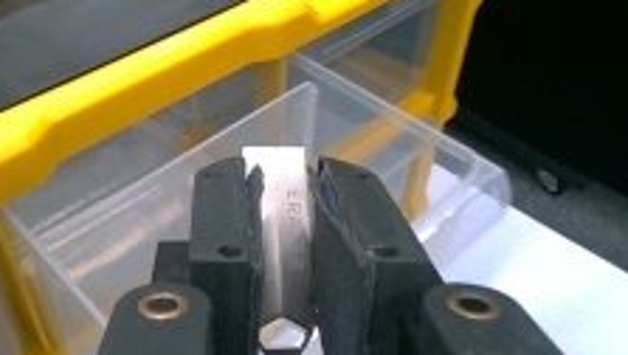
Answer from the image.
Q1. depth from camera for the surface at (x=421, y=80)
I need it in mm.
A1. 350

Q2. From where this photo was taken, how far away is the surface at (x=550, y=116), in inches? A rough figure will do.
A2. 55

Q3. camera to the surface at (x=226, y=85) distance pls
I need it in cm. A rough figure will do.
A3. 24

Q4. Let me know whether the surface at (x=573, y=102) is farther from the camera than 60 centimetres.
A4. yes

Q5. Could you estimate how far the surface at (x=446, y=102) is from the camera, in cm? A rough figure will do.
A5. 36

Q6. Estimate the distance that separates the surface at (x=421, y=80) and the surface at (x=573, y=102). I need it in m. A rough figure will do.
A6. 1.10

